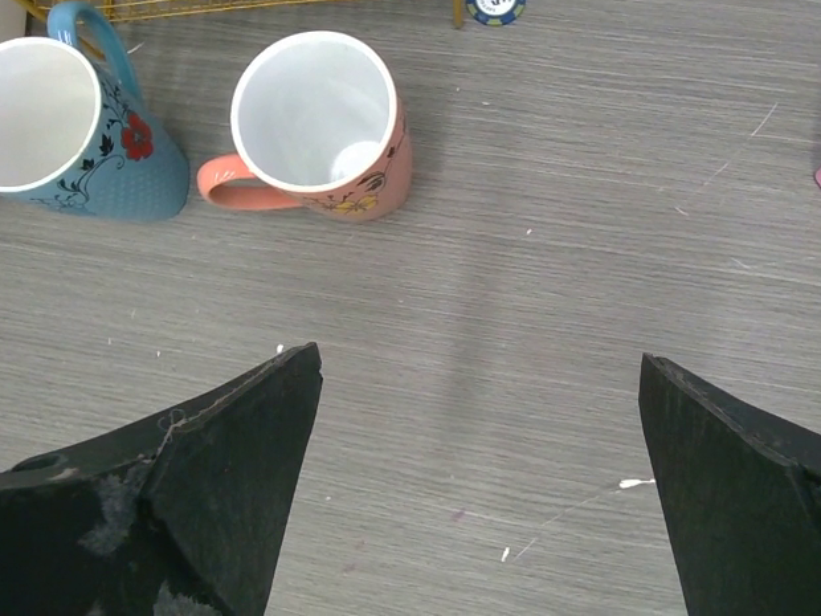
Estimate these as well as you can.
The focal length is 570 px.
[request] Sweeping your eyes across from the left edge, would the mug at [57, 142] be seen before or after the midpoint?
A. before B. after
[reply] A
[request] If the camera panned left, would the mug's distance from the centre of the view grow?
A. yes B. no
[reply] B
